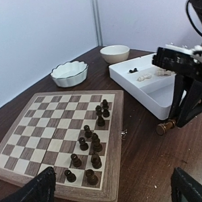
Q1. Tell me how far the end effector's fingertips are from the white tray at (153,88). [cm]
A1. around 36.0 centimeters

